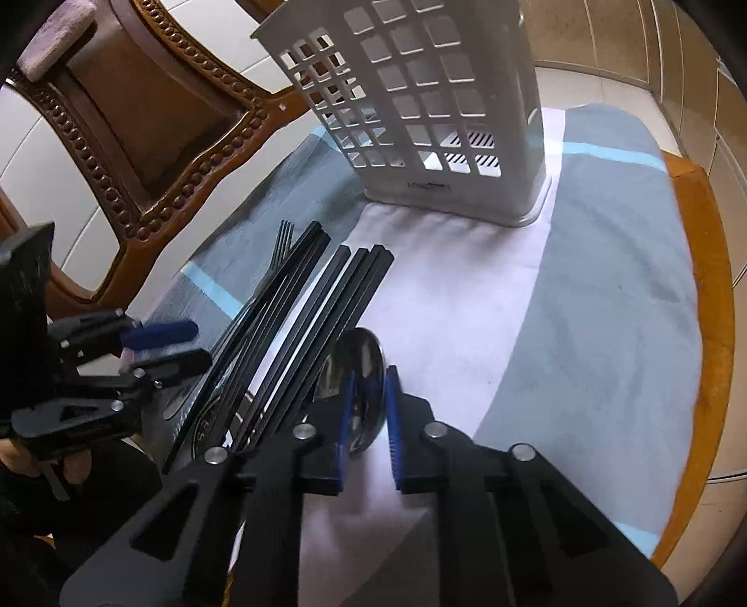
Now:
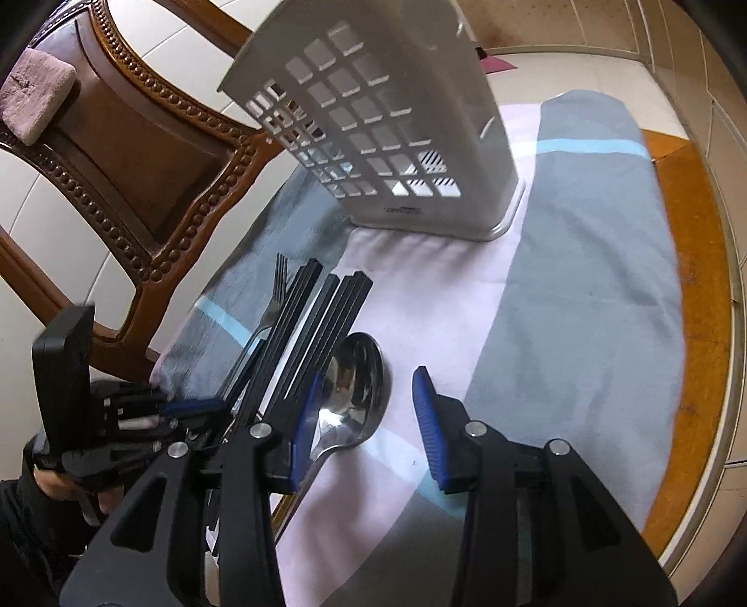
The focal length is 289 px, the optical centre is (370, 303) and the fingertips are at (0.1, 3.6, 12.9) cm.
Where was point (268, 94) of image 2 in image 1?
[311, 43]
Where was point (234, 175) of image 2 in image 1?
[241, 137]
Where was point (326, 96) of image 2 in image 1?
[380, 53]
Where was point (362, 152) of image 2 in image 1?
[403, 118]
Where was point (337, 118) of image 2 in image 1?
[385, 77]
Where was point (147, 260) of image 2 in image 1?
[136, 215]
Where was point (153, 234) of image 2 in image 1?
[147, 188]
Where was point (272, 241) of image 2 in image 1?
[273, 210]
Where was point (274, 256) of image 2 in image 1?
[276, 224]
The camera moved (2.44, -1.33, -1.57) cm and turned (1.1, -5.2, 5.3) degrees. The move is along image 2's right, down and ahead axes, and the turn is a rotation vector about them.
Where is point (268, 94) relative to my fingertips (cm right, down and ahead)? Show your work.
Match in image 1: (311, 43)
Lens distortion: large, but it has little effect on this depth
Corrected for the turn = (311, 43) rotated by (-1.1, 5.2, -5.3) degrees = (316, 62)
Parallax in x = 316 - 268 = 48 px
Pixels from centre = 316 - 370 = -54 px
Depth = (focal length * move right - pixels from centre * move ahead) / parallax = (289 * 2.44 - (-54) * (-1.57)) / 48 = (705.16 - 84.78) / 48 = 620.38 / 48 = 12.9 cm
Right of the camera ≈ -6.0 cm
Down from the camera ≈ -12.3 cm
From the fingertips = (right, down, depth) - fingertips = (-6.0, -12.3, 12.9) - (0.1, 3.6, 12.9) = (-6.1, -15.9, 0.0) cm
Between the fingers? no
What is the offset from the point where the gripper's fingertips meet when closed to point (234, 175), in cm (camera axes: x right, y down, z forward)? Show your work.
Match in image 1: (241, 137)
Lens distortion: too large to triangulate
Estimated depth ≈ 26.0 cm
Right of the camera ≈ -14.4 cm
Down from the camera ≈ -13.6 cm
From the fingertips = (right, down, depth) - fingertips = (-14.4, -13.6, 26.0) - (0.1, 3.6, 12.9) = (-14.5, -17.2, 13.1) cm
Between the fingers? no
